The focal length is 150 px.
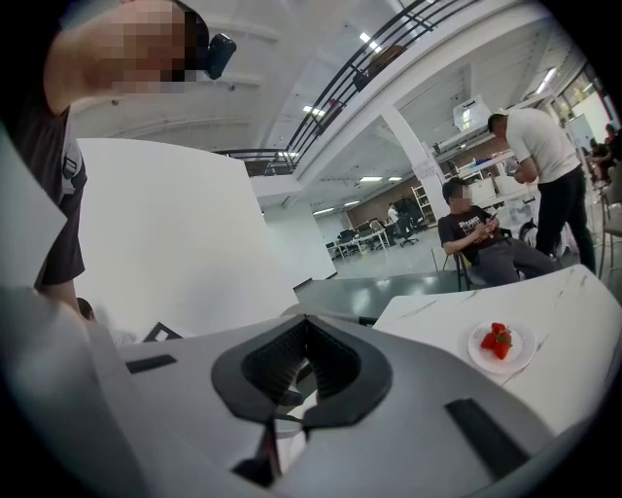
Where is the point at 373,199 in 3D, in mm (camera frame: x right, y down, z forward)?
(2729, -1986, 5891)

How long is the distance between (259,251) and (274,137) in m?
5.35

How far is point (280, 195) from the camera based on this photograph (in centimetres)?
333.1

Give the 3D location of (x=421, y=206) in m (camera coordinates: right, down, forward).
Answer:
(4.627, -1.639, 5.176)

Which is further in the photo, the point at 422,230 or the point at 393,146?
the point at 422,230

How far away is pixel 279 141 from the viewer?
4789 mm

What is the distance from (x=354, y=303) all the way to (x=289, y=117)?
5.64 meters

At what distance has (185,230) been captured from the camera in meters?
0.80

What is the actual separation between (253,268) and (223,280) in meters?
0.23

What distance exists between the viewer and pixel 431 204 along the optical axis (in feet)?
4.92

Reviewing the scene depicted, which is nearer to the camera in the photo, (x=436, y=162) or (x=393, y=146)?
(x=436, y=162)

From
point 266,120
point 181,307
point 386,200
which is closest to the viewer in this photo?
point 181,307

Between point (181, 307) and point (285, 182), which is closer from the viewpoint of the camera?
point (181, 307)

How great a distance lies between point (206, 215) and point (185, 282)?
480 mm

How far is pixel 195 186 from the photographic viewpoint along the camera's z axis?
904 millimetres

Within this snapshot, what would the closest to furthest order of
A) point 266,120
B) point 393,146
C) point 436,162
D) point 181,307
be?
point 181,307 < point 436,162 < point 393,146 < point 266,120

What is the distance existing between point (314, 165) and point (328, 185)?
1.14 metres

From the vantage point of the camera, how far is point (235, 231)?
3.359 feet

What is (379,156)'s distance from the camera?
3.19 m

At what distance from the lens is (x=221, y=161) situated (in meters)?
1.08

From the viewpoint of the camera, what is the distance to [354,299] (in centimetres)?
221.2

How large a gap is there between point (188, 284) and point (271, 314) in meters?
0.62

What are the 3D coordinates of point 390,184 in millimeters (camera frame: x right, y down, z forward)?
(3409, -2632, 5558)
